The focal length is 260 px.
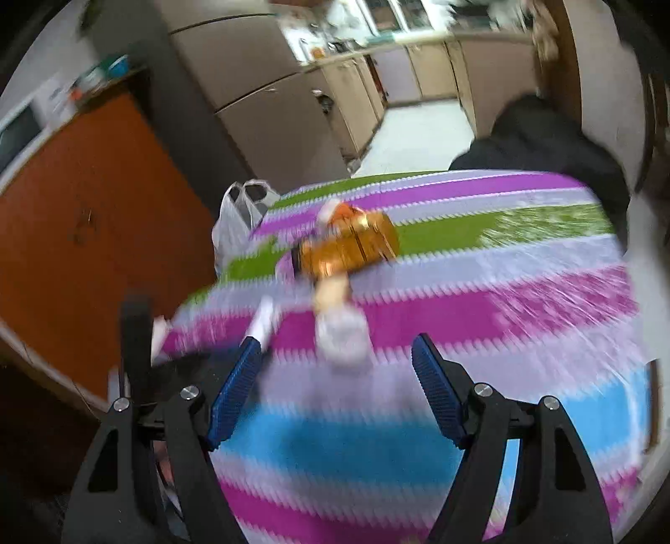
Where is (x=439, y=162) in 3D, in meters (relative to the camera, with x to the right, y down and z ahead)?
(0.625, -0.703, 1.376)

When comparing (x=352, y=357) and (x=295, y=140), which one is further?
(x=295, y=140)

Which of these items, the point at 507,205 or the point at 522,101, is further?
the point at 522,101

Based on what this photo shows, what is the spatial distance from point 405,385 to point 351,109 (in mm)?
1831

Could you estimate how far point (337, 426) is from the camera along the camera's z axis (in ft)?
0.63

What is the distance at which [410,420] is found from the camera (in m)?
0.17

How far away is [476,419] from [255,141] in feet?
2.98

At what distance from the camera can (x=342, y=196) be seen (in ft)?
1.37

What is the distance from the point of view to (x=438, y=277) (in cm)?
24.9

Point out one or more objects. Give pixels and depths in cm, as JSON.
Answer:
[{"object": "rag", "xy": [340, 334], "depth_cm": 19.4}, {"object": "carton", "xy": [347, 246], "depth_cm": 26.4}]

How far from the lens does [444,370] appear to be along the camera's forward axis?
88 millimetres

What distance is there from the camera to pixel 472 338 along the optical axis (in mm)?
195

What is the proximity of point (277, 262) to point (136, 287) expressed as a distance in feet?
2.05

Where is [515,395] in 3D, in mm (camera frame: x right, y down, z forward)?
(139, 92, 149)

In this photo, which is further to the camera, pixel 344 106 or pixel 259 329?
pixel 344 106

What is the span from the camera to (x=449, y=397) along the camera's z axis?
0.08m

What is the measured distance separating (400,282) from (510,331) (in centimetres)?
12.4

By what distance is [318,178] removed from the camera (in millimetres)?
1092
